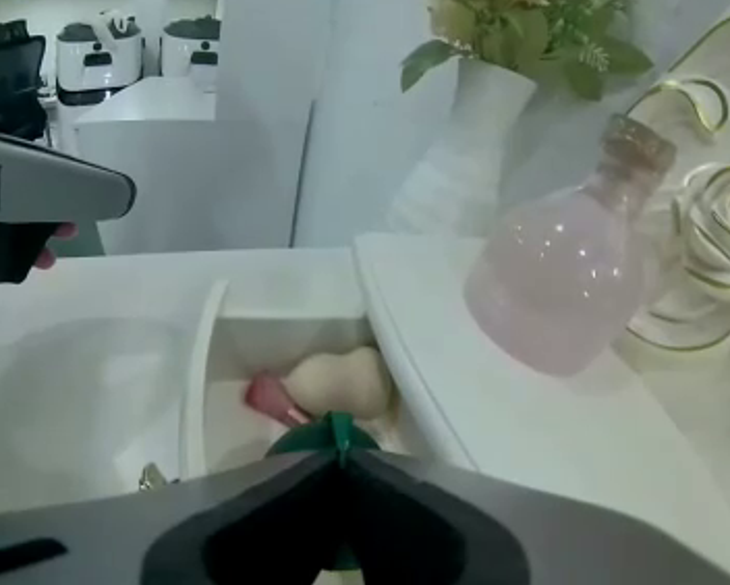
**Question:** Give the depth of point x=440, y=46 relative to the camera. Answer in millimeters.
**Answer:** 192 mm

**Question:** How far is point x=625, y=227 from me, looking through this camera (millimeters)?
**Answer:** 103 mm

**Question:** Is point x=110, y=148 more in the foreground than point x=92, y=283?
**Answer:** No

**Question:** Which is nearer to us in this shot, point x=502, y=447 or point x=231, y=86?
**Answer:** Point x=502, y=447

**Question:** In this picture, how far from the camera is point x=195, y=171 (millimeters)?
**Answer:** 710 mm

